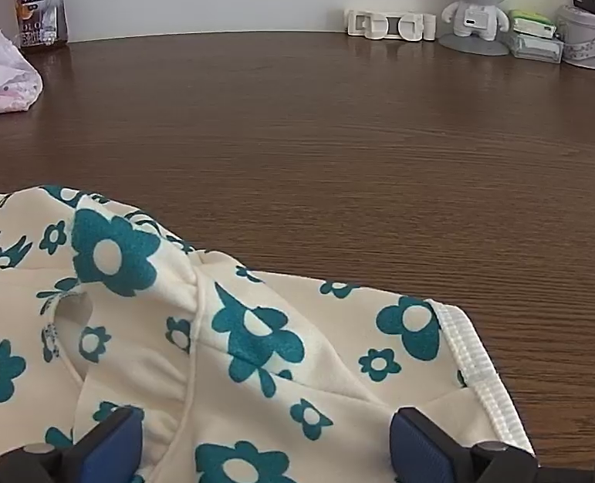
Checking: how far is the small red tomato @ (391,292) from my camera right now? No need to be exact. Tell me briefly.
This image doesn't seem to have a small red tomato in it.
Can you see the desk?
yes
